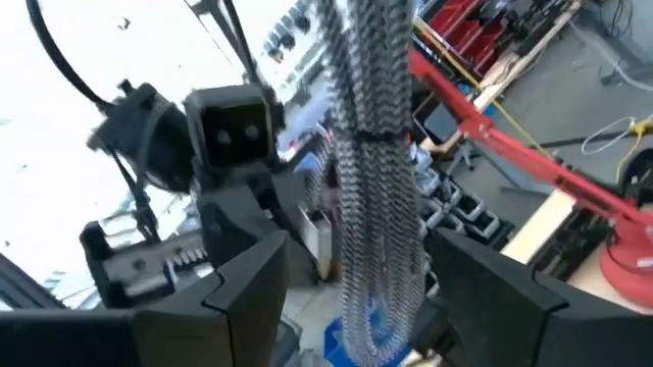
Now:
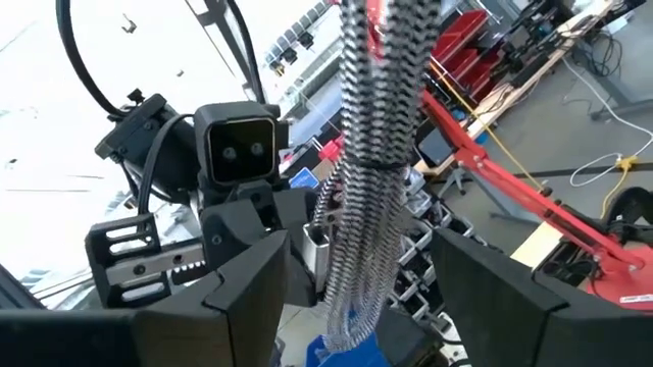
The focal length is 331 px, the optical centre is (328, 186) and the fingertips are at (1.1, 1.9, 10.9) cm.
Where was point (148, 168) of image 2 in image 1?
[141, 158]
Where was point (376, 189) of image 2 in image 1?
[370, 166]
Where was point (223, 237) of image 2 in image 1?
[222, 224]
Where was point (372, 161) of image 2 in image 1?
[360, 132]
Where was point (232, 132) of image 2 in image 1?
[224, 115]
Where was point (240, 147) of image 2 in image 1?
[234, 130]
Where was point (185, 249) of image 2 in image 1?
[185, 240]
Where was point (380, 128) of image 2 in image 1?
[361, 92]
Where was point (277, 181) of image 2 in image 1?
[275, 166]
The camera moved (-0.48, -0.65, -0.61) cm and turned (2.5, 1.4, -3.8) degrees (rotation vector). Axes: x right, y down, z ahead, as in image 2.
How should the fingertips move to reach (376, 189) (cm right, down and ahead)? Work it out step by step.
In image 1: (370, 166)
Lens distortion: small
With the camera's turn undone = (370, 166) rotated by (-2.5, -1.4, 3.8) degrees = (363, 183)
Disparity in x = 363 - 376 = -13 px
Pixels from centre = 363 - 328 = 35 px
Depth = (focal length · move right - pixels from centre · move ahead) / disparity = (331 · (-0.48) - 35 · (-0.61)) / (-13) = (-158.88 - (-21.35)) / (-13) = -137.53 / (-13) = 10.6 cm
Right of the camera = (x - centre x) · depth / focal length = (376 - 328) · 10.6 / 331 = 1.5 cm
Down from the camera = (y - centre y) · depth / focal length = (189 - 186) · 10.6 / 331 = 0.1 cm
Offset = (right, down, depth) - fingertips = (1.5, 0.1, 10.6) - (1.1, 1.9, 10.9) = (0.4, -1.8, -0.3) cm
Between the fingers? maybe
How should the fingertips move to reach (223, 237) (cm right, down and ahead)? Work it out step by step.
In image 1: (222, 224)
Lens distortion: small
With the camera's turn undone = (222, 224) rotated by (-2.5, -1.4, 3.8) degrees = (210, 232)
Disparity in x = 210 - 223 = -13 px
Pixels from centre = 210 - 328 = -118 px
Depth = (focal length · move right - pixels from centre · move ahead) / disparity = (331 · (-0.48) - (-118) · (-0.61)) / (-13) = (-158.88 - 71.98) / (-13) = -230.86 / (-13) = 17.8 cm
Right of the camera = (x - centre x) · depth / focal length = (223 - 328) · 17.8 / 331 = -5.6 cm
Down from the camera = (y - centre y) · depth / focal length = (237 - 186) · 17.8 / 331 = 2.7 cm
Offset = (right, down, depth) - fingertips = (-5.6, 2.7, 17.8) - (1.1, 1.9, 10.9) = (-6.7, 0.8, 6.9) cm
Between the fingers? no
